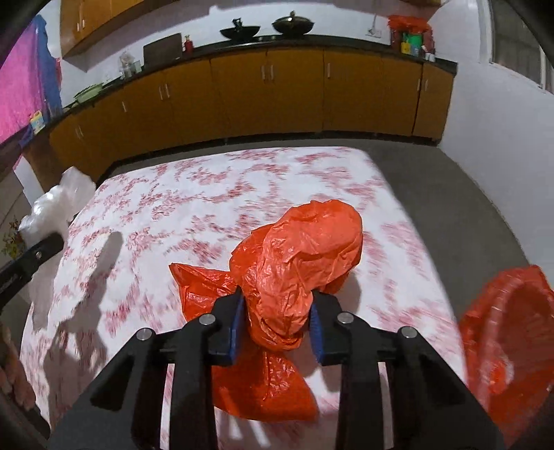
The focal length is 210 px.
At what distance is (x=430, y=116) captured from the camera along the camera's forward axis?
1257 mm

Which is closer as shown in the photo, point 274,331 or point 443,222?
point 274,331

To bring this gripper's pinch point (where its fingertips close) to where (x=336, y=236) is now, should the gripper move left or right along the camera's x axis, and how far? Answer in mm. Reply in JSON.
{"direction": "right", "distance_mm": 28}

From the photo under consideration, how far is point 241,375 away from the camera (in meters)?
0.091

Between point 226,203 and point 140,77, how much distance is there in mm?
1617

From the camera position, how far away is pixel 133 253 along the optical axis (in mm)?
208

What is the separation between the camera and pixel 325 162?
1.008 ft

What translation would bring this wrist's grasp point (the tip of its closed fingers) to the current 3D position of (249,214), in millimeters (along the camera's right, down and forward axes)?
(-31, -48, 109)

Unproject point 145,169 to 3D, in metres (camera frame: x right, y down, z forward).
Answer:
(-0.256, -0.109, 0.353)

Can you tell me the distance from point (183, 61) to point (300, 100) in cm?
87.1

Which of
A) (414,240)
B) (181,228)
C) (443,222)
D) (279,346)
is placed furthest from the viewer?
(443,222)

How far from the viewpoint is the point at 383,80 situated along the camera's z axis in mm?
1124

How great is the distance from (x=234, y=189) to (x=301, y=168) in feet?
0.332

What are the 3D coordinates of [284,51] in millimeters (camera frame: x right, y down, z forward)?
(50, -1115, 1031)

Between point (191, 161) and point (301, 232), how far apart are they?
321mm

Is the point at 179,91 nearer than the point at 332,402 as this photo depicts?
No

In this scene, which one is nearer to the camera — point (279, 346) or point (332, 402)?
point (279, 346)

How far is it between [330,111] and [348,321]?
1.575 m

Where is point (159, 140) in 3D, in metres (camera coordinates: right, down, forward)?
(-0.947, -0.684, 1.444)

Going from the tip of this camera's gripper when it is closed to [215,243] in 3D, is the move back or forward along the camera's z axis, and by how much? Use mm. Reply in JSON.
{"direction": "forward", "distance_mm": 83}

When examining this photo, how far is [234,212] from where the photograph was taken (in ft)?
0.799

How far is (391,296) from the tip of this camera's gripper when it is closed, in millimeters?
103

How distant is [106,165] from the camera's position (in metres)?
1.411

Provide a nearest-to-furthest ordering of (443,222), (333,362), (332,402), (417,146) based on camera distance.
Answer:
(333,362)
(332,402)
(443,222)
(417,146)

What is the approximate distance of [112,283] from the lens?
0.585ft

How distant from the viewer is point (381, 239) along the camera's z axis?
20.0 centimetres
